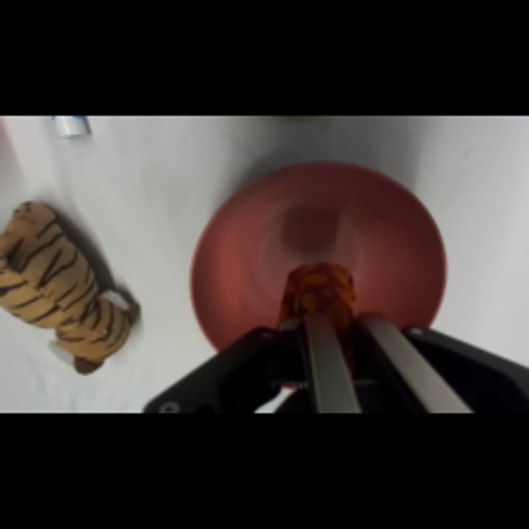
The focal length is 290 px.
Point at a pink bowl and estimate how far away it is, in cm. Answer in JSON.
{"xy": [237, 265], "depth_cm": 23.6}
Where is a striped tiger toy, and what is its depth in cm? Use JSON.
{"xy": [60, 296], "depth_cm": 20.4}
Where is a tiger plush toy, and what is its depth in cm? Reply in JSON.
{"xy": [317, 284], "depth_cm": 13.9}
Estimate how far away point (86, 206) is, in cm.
23.3
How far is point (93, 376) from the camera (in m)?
0.302
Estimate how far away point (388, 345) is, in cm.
9.2
